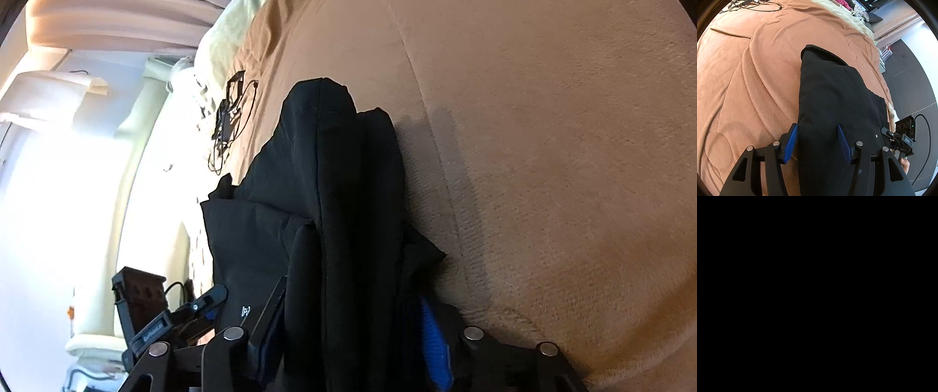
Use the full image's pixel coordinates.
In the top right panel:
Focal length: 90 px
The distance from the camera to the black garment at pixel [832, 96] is 14.8 cm.
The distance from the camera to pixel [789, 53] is 17.9 cm.
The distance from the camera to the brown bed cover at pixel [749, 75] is 11.7 cm.
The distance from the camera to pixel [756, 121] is 10.5 cm.
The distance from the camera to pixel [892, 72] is 115.5 cm.
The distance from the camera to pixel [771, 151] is 6.2 cm.
